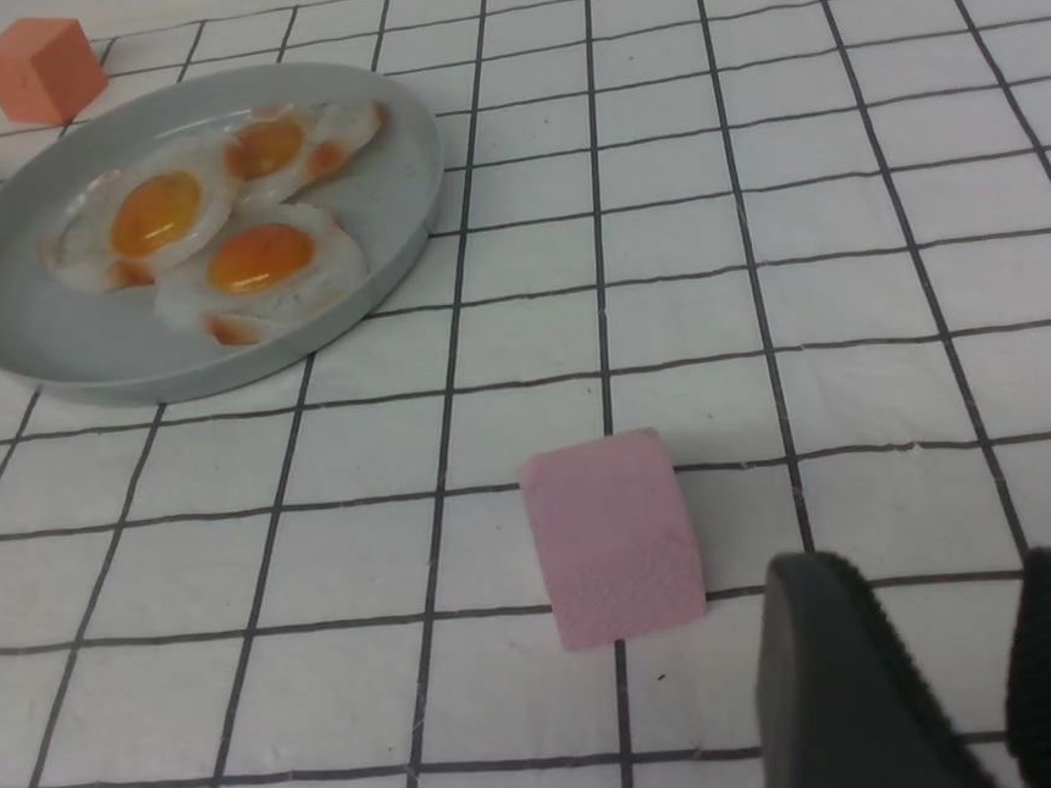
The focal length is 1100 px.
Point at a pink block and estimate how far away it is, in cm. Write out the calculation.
Position in the image: (618, 538)
Endpoints: (588, 443), (641, 635)
Size in the image = sqrt((641 - 588)**2 + (635 - 443)**2) = 199 px
Actual size ~ 4.7 cm
Distance from the camera = focal length * actual size / size in the image = 1100 * 4.7 / 199 = 26.0 cm
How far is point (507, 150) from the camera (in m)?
0.43
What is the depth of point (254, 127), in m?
0.45
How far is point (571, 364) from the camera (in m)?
0.34
